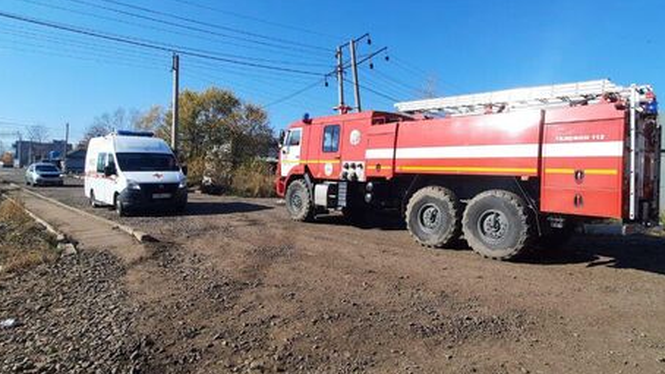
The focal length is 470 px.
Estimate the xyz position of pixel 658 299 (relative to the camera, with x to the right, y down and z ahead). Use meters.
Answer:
(3.97, 1.37, 5.53)

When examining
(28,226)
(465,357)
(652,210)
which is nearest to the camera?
(465,357)

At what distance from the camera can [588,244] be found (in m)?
9.39

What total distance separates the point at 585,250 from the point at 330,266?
5095mm

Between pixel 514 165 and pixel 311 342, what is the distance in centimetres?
503

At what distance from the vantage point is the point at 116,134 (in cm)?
1594

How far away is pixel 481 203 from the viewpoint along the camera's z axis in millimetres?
8047

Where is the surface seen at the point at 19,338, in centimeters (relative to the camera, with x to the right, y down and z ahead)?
(-279, 134, 442)

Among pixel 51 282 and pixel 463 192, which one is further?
pixel 463 192

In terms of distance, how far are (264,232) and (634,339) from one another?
25.9 ft

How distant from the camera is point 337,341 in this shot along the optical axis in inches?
169

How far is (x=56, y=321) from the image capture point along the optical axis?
486cm

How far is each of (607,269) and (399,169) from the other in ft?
14.0

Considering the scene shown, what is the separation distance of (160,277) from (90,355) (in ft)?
8.84

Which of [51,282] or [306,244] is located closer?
[51,282]

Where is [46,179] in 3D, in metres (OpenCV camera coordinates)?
(-18.52, -0.54, 31.37)

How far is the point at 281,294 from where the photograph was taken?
5.76m

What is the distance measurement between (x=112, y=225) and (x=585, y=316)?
1035 centimetres

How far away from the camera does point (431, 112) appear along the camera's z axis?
32.7 feet

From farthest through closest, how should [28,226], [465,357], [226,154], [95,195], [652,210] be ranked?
[226,154], [95,195], [28,226], [652,210], [465,357]

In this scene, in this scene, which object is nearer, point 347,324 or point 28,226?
point 347,324

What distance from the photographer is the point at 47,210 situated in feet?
51.2

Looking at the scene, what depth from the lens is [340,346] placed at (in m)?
4.17
